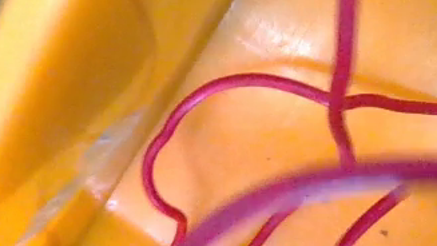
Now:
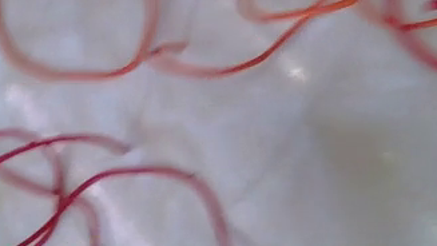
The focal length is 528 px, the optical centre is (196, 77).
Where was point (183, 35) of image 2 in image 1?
out of view
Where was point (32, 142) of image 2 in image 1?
out of view
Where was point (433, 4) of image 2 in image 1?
out of view
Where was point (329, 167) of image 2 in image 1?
out of view
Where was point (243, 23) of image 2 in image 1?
out of view
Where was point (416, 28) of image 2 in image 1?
out of view
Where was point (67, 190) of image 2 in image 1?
out of view
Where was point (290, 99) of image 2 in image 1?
out of view
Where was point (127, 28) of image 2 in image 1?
out of view
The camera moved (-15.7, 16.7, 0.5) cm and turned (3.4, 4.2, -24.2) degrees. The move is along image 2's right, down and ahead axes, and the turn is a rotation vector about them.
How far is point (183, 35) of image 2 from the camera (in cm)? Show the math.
Match in image 1: out of view, so can't triangulate
Depth ≈ 17.1 cm
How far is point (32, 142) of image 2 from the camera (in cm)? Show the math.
Match in image 1: out of view, so can't triangulate
Depth ≈ 18.2 cm
